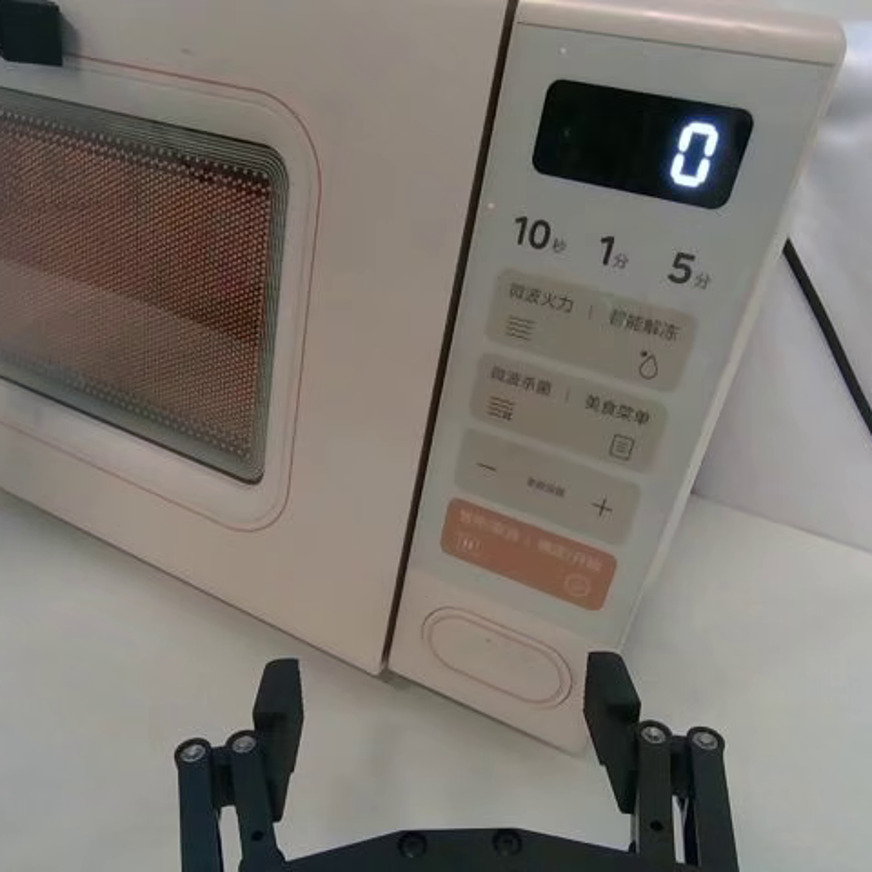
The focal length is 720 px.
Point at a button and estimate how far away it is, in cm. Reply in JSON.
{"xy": [500, 656], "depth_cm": 26.1}
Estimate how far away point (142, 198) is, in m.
0.263
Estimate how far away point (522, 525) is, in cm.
23.7
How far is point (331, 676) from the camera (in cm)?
29.7
